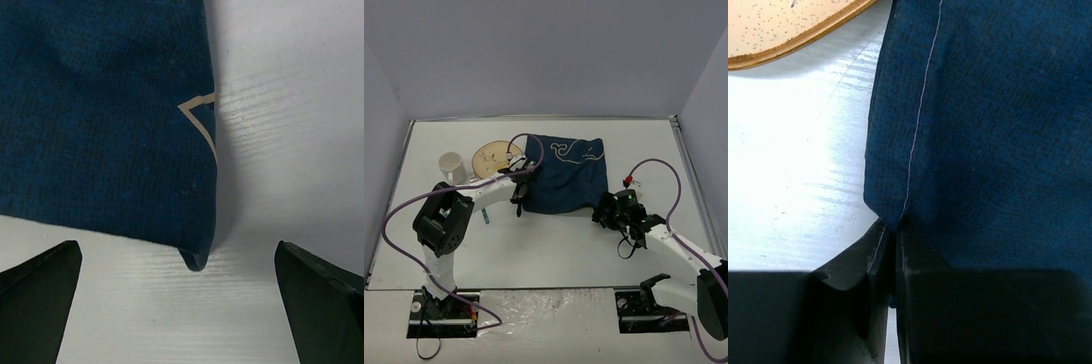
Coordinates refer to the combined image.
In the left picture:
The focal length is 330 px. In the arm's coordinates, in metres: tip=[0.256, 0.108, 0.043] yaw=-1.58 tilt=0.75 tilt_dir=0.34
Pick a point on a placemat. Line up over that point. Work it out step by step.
Placemat: pixel (78, 118)
Where the gripper would land: (176, 248)
Offset right in the picture ~ -0.043 m
Offset up in the picture ~ 0.058 m
Picture right, in the arm's axes = (cos(yaw), sin(yaw)) = (cos(-1.58), sin(-1.58)) = (-0.009, -1.000)
Picture up, in the arm's axes = (-sin(yaw), cos(yaw)) = (1.000, -0.009)
Move = offset right * picture right + offset up * picture up = -0.043 * (-0.009, -1.000) + 0.058 * (1.000, -0.009) = (0.058, 0.042) m
Goal = tip + move = (0.256, 0.108) + (0.058, 0.042) = (0.314, 0.150) m
Distance to move = sqrt(0.058**2 + 0.042**2) = 0.072 m
Already lined up (within 0.02 m)? 0.072 >= 0.02, so no
